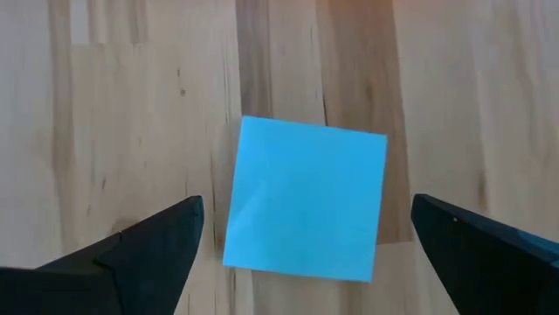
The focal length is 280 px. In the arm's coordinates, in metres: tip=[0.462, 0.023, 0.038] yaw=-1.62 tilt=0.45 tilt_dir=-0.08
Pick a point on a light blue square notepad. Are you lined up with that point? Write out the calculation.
Light blue square notepad: at (306, 206)
Spot straight below the gripper: (304, 202)
Gap right in the image ≈ 0.000 m
Gap up in the image ≈ -0.002 m
Image right, in the arm's axes = (cos(yaw), sin(yaw)) = (cos(-1.62), sin(-1.62)) = (-0.049, -0.999)
Image up, in the arm's axes = (-sin(yaw), cos(yaw)) = (0.999, -0.049)
Move = gap right · image right + gap up · image up = 0.000 · (-0.049, -0.999) + (-0.002) · (0.999, -0.049) = (-0.002, 0.000) m
Goal = tip + move = (0.462, 0.023) + (-0.002, 0.000) = (0.460, 0.023) m
Distance to move = √((-0.002)² + 0.000²) = 0.002 m
Lined up (within 0.02 m)? 0.002 < 0.02, so yes
